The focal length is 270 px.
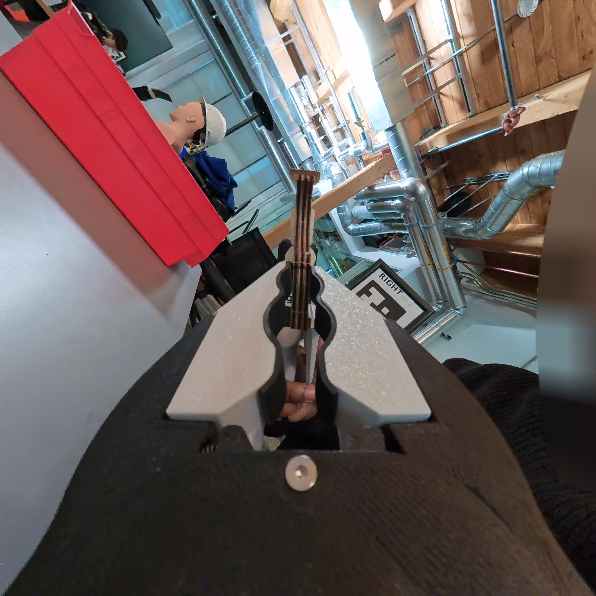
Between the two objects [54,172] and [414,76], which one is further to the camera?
[414,76]

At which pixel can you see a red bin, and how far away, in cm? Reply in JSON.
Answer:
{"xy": [101, 138], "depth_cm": 32.2}

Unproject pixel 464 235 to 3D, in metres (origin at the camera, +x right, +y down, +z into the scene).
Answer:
(1.642, -0.608, 2.544)

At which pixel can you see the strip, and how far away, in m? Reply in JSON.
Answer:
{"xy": [302, 214], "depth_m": 0.134}

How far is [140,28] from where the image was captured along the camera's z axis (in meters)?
4.35

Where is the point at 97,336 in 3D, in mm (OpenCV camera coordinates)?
(-122, 24, 168)

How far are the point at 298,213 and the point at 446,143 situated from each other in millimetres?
3244

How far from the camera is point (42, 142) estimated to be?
27.3 cm

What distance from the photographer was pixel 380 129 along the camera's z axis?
2.56 metres

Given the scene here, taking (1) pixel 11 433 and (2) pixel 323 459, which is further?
(1) pixel 11 433

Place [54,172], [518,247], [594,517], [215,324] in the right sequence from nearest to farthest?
[215,324] → [594,517] → [54,172] → [518,247]

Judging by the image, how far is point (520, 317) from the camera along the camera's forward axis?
2.77 m

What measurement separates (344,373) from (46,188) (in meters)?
0.28

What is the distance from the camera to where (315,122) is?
177.53 inches

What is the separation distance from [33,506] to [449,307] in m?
3.59

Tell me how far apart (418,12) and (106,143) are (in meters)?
3.54

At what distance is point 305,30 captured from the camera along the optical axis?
128.39 inches

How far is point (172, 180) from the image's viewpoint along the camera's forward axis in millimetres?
350

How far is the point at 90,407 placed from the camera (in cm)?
13.3

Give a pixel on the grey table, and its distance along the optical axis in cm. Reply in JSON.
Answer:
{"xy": [39, 317], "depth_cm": 13.8}
